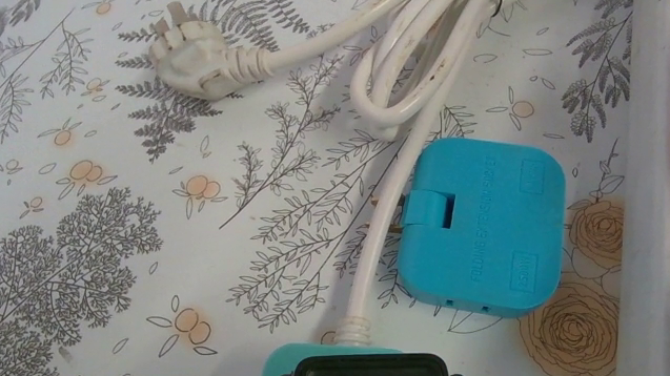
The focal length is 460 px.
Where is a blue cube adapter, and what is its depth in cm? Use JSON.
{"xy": [481, 247], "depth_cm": 16.2}
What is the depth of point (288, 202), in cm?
19.5
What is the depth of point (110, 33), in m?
0.25
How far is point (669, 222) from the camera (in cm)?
14.5
